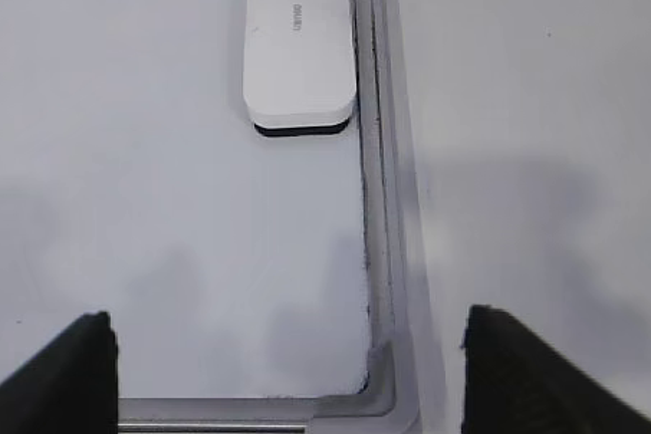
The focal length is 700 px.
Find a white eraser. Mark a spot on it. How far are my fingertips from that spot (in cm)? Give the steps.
Where the fingertips would meet: pixel (286, 354), depth ≈ 12.1 cm
White eraser: pixel (298, 74), depth ≈ 39.2 cm
Forward = object depth - fingertip depth = 39.2 - 12.1 = 27.1 cm
Right of the fingertips ≈ 0.4 cm
Down from the fingertips ≈ -9.9 cm
Total distance = sqrt(forward^2 + right^2 + down^2) = sqrt(27.1^2 + 0.4^2 + (-9.9)^2) = 28.9 cm
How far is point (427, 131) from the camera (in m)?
0.396
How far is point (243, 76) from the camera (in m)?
0.395
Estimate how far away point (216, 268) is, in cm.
34.8
